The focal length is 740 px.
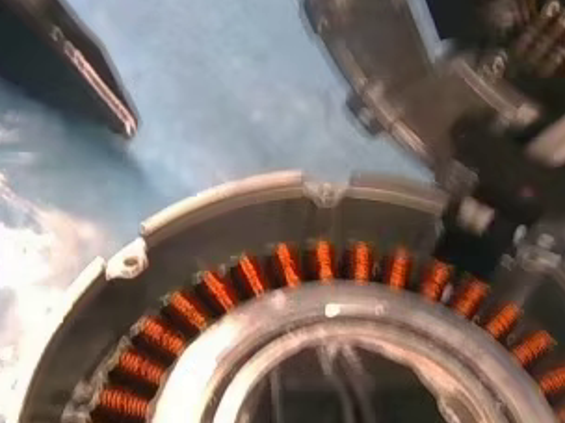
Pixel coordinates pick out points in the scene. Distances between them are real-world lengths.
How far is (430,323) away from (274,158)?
0.065m

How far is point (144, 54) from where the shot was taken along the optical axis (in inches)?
7.07

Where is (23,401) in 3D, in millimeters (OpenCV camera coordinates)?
(-33, 25, 92)

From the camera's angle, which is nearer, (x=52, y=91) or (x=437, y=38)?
(x=437, y=38)

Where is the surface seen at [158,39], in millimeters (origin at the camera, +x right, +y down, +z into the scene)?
(-30, -42, 183)

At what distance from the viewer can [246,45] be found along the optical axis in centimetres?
18.6

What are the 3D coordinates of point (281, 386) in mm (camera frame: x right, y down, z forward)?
(0, 22, 90)

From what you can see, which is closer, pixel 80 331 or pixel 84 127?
pixel 80 331

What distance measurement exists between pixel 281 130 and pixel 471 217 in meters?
0.064

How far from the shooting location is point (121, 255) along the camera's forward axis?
0.361ft

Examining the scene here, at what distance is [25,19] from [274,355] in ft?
0.286

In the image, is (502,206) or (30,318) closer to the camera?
(502,206)

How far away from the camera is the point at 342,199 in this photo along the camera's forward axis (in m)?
0.122

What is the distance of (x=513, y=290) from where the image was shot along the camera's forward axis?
12.2 centimetres

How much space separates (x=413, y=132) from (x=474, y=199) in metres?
0.014

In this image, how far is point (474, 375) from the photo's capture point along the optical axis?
108 millimetres

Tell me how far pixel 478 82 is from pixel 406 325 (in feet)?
0.121

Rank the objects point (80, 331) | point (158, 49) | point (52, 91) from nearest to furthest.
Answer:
1. point (80, 331)
2. point (52, 91)
3. point (158, 49)

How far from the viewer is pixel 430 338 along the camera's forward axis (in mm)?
111

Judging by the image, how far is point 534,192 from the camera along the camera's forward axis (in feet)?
0.360

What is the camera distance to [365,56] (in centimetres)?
11.1

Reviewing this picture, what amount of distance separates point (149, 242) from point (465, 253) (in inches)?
2.02

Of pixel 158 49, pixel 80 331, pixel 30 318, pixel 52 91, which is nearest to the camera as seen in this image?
pixel 80 331
